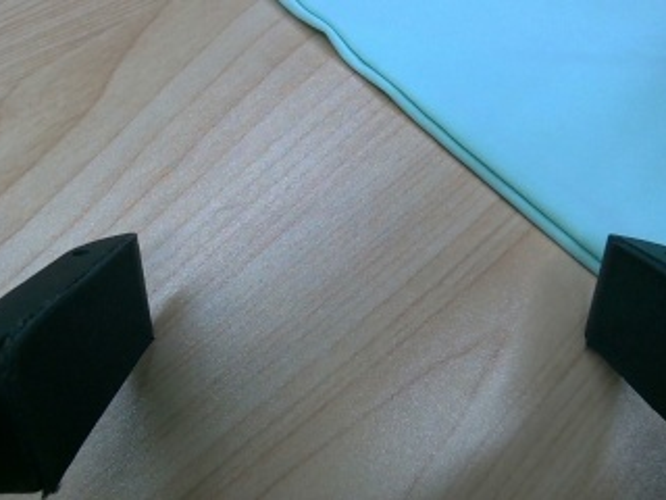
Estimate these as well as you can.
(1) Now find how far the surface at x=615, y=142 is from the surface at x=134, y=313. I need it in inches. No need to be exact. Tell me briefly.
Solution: Approximately 5 in.
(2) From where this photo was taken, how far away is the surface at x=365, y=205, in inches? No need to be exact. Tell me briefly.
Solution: Looks like 4 in.
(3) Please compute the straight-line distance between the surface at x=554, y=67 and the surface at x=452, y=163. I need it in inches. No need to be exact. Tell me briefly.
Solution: About 2 in.
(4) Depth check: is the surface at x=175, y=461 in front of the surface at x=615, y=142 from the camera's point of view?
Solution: yes
